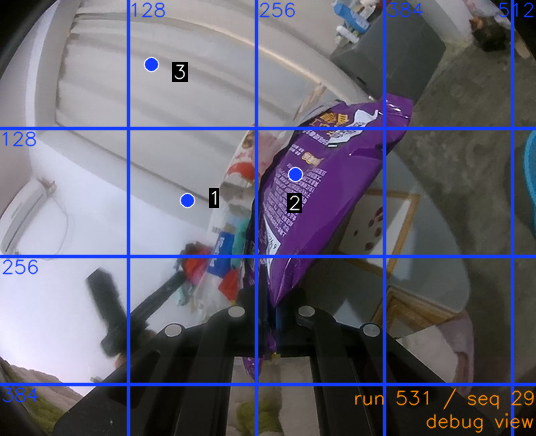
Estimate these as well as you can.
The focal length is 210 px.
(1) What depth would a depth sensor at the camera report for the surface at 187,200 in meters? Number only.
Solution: 1.449
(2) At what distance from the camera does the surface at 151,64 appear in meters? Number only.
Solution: 0.782
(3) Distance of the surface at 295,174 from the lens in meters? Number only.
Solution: 0.109
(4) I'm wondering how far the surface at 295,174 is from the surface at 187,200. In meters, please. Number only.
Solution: 1.501
